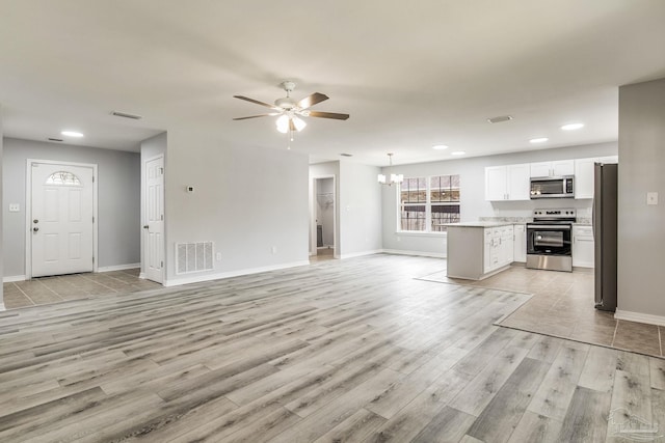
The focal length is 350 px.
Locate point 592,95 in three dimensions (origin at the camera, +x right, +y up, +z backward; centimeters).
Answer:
(299, 144, -399)

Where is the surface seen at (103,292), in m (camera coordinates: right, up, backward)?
(-3.43, -1.06, -5.20)

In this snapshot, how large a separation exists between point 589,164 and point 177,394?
7.74 metres

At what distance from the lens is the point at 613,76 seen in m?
3.41

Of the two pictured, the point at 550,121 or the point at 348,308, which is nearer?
the point at 348,308

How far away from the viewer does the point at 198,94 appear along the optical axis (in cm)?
388

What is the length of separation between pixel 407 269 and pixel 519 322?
11.3 ft

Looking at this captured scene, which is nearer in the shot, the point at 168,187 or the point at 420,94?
the point at 420,94

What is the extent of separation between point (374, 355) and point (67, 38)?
342 centimetres

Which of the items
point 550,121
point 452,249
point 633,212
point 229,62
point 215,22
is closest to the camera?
point 215,22

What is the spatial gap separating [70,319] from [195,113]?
286 cm

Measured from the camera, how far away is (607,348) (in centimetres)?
295

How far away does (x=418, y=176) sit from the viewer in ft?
31.0

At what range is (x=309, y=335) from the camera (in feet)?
10.8

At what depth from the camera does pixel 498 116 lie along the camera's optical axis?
4840 millimetres

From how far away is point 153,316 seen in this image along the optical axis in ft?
12.9

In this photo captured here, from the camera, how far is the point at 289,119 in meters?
3.76

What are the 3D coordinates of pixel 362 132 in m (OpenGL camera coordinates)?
(0.49, 1.47, -5.71)

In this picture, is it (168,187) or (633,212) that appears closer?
(633,212)

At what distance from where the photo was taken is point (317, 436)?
1.81 meters

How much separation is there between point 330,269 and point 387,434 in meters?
5.32

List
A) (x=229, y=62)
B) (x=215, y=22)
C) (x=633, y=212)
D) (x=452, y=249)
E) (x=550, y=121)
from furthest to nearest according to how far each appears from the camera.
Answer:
(x=452, y=249) > (x=550, y=121) > (x=633, y=212) > (x=229, y=62) > (x=215, y=22)

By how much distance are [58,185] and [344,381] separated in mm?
6985
